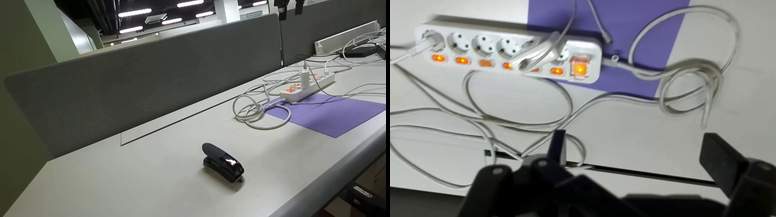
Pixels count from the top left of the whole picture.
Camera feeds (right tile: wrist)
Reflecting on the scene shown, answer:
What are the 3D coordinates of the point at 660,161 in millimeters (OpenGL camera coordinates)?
(180, -123, -580)

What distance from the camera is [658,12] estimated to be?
16.50 inches

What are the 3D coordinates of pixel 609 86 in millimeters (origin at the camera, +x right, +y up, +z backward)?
(53, 44, -491)

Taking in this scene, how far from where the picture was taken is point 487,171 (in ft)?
0.35

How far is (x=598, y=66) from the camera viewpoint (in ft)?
1.41

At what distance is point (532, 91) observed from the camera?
1.677 ft

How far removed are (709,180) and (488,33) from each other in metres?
0.57

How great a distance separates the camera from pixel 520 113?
54.0cm

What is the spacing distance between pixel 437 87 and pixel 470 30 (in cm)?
17.4

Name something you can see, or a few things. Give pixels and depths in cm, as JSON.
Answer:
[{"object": "adapter", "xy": [503, 52], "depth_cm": 44.6}, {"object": "plug", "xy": [423, 46], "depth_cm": 41.7}, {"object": "white charger", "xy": [542, 52], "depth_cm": 35.0}, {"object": "larger orange switch", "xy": [579, 68], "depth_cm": 43.4}]

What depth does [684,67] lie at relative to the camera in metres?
0.45

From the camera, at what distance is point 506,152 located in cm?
58.7

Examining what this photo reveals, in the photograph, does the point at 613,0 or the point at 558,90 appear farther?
the point at 558,90

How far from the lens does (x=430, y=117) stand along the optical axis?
1.842ft

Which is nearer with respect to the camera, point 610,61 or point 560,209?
point 560,209

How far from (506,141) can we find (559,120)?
0.14m

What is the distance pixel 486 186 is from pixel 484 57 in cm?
38.9

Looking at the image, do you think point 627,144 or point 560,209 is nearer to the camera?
point 560,209
